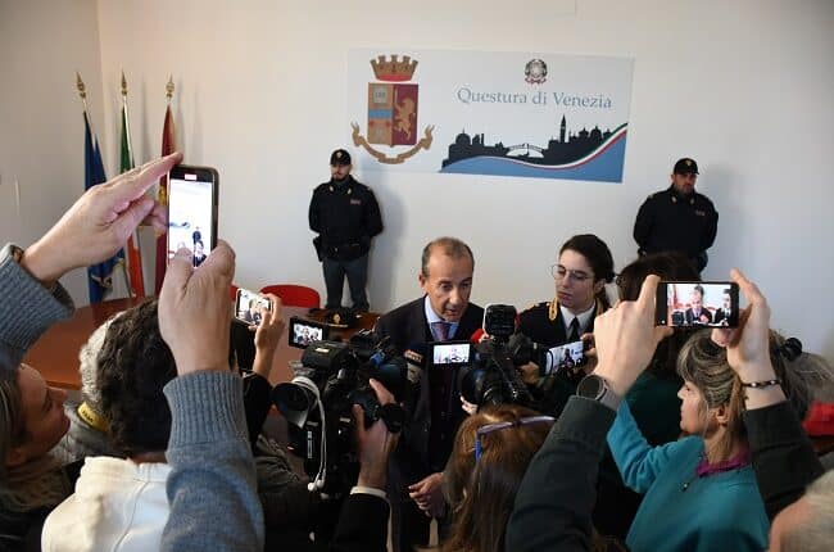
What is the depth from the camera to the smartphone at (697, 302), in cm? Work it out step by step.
Edges: (655, 307), (739, 307)
True size parallel to the image plane: about 13.3 cm
Apparent size = 739 - 655 = 84 px
Focal length: about 620 px
Distance from the camera = focal length * true size / apparent size = 620 * 13.3 / 84 = 98.2 cm
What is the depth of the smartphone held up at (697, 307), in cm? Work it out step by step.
Edges: (655, 307), (739, 306)
True size parallel to the image plane: about 13.3 cm
Apparent size = sqrt((739 - 655)^2 + (307 - 306)^2) = 84 px
Distance from the camera = focal length * true size / apparent size = 620 * 13.3 / 84 = 98.2 cm
